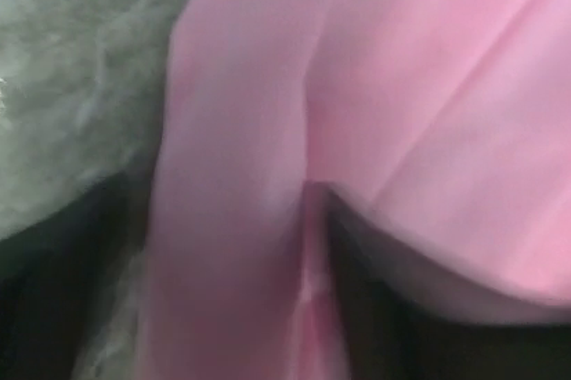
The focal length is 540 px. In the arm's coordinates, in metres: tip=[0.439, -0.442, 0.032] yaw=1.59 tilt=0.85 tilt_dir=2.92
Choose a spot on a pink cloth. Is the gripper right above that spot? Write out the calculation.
Pink cloth: pixel (430, 29)
Spot straight below the gripper: (214, 189)
Offset right in the picture ≈ 0.070 m
Offset up in the picture ≈ 0.048 m
Picture right, in the arm's axes = (cos(yaw), sin(yaw)) = (cos(1.59), sin(1.59)) = (-0.019, 1.000)
Picture up, in the arm's axes = (-sin(yaw), cos(yaw)) = (-1.000, -0.019)
Move = offset right × picture right + offset up × picture up = 0.070 × (-0.019, 1.000) + 0.048 × (-1.000, -0.019) = (-0.049, 0.069) m
Target = tip + move = (0.439, -0.442) + (-0.049, 0.069) = (0.390, -0.373) m
Distance to move = √((-0.049)² + 0.069²) = 0.085 m
Lined up (within 0.02 m)? 0.085 ≥ 0.02, so no
